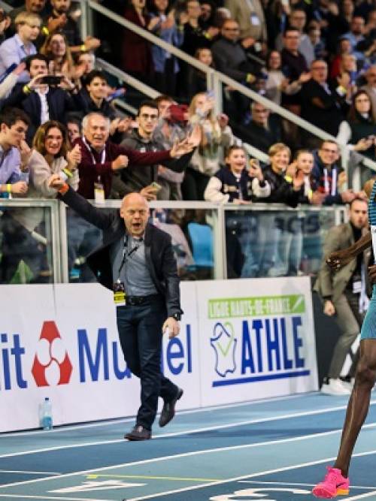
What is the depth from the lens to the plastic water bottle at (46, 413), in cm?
1350.0
